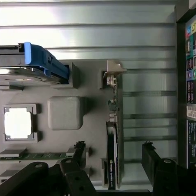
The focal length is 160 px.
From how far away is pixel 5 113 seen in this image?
26.6 centimetres

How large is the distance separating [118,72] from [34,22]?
208 mm

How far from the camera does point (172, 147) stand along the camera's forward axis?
27.7 cm

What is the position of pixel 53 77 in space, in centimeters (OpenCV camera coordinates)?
(-5.1, -2.3, 18.6)

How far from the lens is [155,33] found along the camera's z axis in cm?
27.5

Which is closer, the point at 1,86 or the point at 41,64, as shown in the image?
the point at 41,64

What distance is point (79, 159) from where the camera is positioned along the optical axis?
11.5cm

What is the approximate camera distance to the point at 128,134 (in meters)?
0.28

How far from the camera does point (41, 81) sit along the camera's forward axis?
0.20 metres

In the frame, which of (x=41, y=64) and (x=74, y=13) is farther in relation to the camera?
(x=74, y=13)

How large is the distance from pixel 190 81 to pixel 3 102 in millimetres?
312

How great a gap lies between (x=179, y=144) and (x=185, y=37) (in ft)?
0.58

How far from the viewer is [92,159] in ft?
0.91

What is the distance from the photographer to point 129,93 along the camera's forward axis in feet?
0.92

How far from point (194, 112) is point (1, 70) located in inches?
9.93

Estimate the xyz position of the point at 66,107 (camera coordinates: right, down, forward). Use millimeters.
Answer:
(-27, 8, 137)

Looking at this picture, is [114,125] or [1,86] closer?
[114,125]
